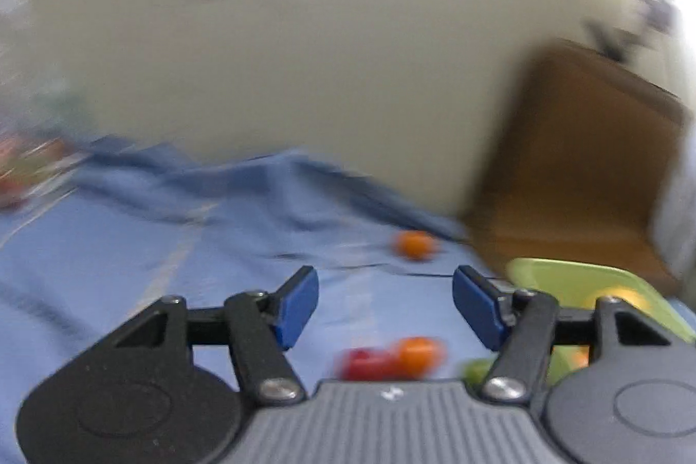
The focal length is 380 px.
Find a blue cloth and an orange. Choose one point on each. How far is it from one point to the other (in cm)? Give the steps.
Blue cloth: at (149, 222), depth ~ 28.9 cm
Orange: at (418, 246), depth ~ 37.1 cm
Gap in the image plane ~ 24.1 cm
Depth gap = 37.1 - 28.9 = 8.2 cm
Total distance = sqrt(gap in the image plane**2 + depth gap**2) = sqrt(24.1**2 + 8.2**2) = 25.5 cm
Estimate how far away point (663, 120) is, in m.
0.46
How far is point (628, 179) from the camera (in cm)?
48.7
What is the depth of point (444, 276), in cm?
36.3
